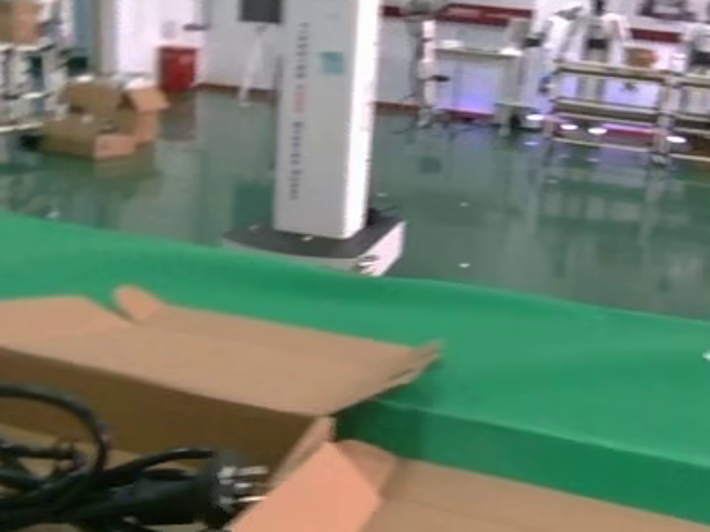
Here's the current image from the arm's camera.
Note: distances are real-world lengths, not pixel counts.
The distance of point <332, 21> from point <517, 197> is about 216.9 cm.
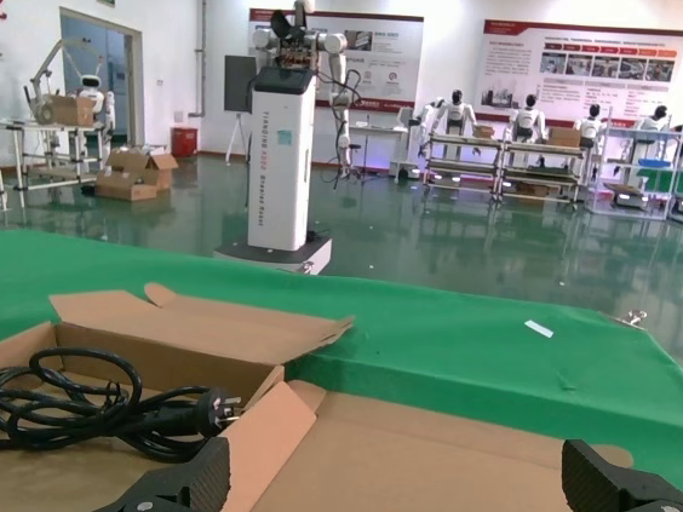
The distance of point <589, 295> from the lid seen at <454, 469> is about 298.4 cm.
